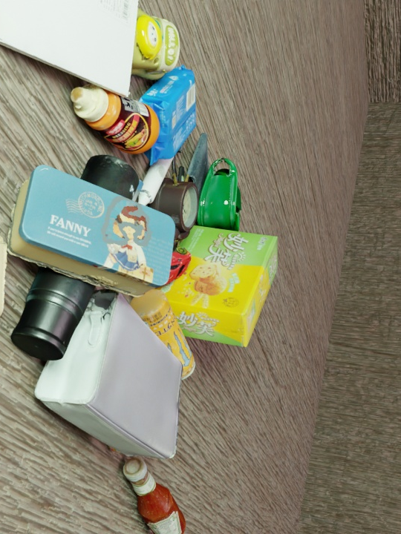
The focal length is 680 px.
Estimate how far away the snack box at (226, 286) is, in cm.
109.2
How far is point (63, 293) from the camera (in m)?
0.742
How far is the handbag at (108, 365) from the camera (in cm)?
83.2
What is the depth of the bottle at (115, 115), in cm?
82.4
